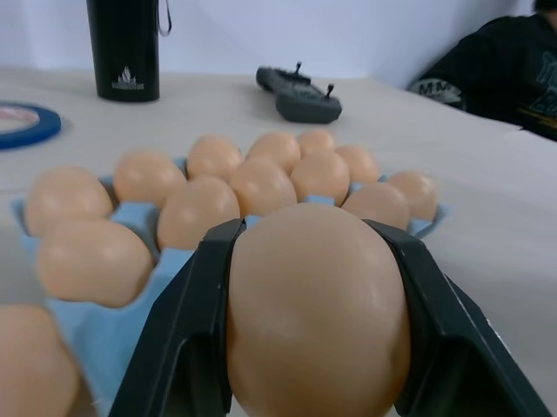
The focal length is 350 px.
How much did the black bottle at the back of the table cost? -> I can't tell the bottle's price from the photo.
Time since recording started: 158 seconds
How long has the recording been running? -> 158 seconds
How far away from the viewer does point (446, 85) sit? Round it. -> roughly 36 inches
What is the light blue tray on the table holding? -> Eggs
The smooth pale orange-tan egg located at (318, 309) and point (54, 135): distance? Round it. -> roughly 14 inches
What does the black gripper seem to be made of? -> Black plastic
